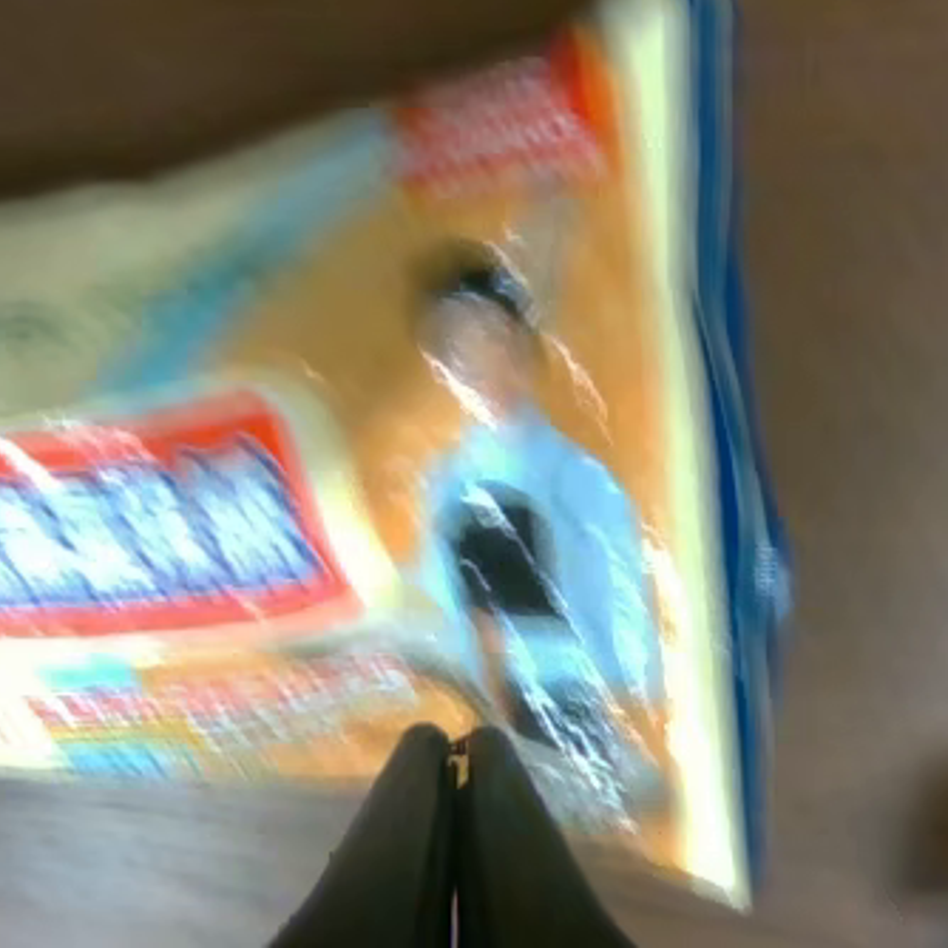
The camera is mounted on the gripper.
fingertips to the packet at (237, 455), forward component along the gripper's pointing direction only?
Roughly 6.6 cm ahead of the tips.
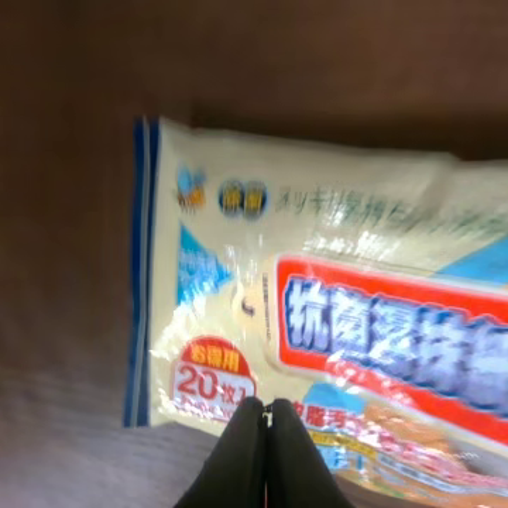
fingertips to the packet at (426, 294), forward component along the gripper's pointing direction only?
Roughly 4.7 cm ahead of the tips.
